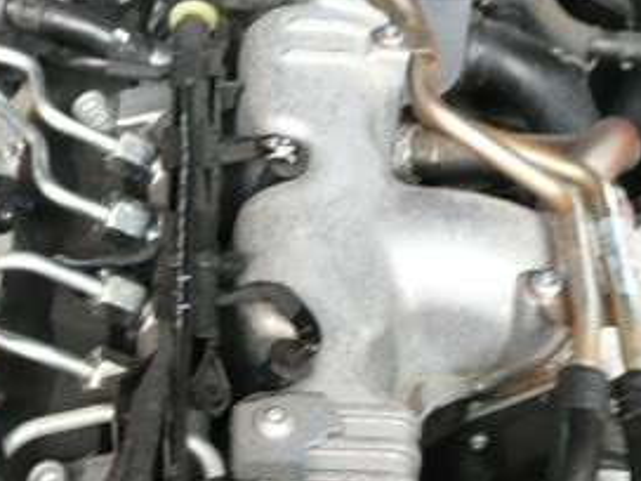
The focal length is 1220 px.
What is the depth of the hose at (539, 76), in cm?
59.0
